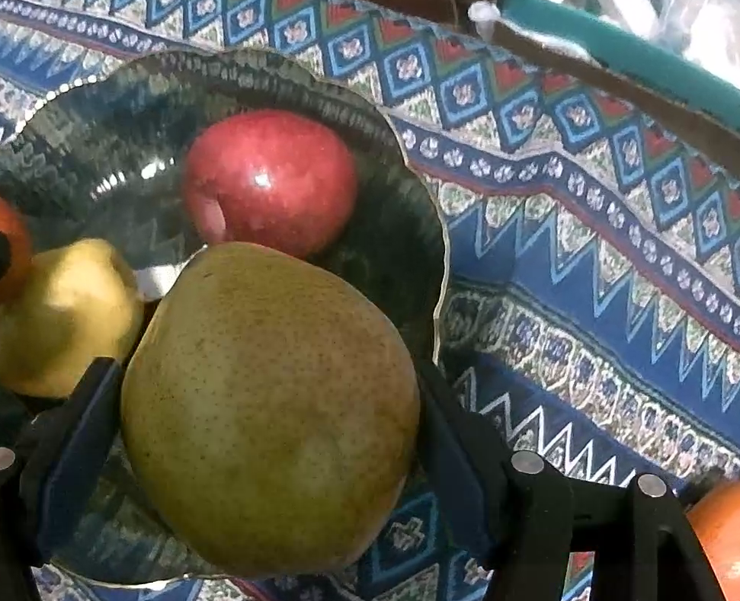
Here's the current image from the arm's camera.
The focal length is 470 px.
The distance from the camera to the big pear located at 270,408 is 83 millimeters.
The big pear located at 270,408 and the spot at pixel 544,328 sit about 135 millimeters from each other.
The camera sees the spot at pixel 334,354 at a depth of 92 millimeters.
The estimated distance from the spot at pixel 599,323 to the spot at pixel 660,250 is 63 millimeters.
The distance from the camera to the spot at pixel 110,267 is 168 millimeters.
